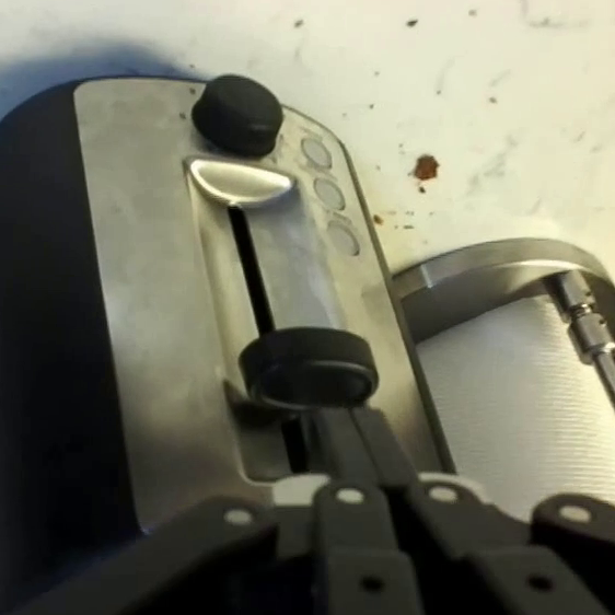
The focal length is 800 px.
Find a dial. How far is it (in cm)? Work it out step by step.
Position in the image: (236, 115)
Endpoints: (197, 100), (279, 130)
Size in the image = √((279 − 197)² + (130 − 100)²) = 87 px
Real size ≈ 2.8 cm
Distance from the camera = focal length × real size ÷ size in the image = 800 × 2.8 ÷ 87 = 25.7 cm
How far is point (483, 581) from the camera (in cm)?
9.8
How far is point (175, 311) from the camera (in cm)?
21.4
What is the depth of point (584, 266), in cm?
40.1
